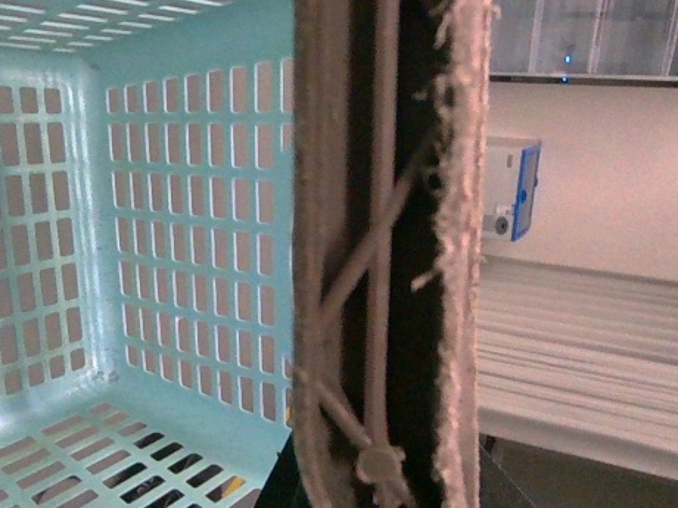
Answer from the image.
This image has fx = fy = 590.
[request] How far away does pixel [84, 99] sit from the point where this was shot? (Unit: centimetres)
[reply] 34.2
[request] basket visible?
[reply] yes
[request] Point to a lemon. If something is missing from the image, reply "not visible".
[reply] not visible
